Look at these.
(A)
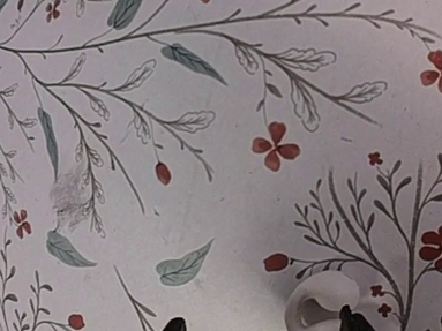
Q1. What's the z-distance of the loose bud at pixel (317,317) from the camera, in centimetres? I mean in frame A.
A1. 11.0 centimeters

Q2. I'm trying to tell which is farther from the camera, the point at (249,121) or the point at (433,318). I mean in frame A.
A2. the point at (249,121)

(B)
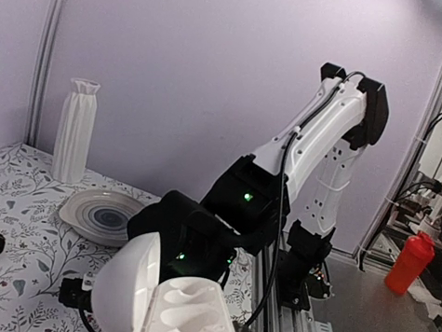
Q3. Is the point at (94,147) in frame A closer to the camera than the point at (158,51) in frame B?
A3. yes

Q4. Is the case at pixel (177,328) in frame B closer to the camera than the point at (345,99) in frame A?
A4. yes

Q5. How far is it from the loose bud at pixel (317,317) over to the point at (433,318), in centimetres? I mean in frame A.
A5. 3.5 centimeters

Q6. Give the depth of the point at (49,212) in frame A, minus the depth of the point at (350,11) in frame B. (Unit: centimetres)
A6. -50.8 centimeters

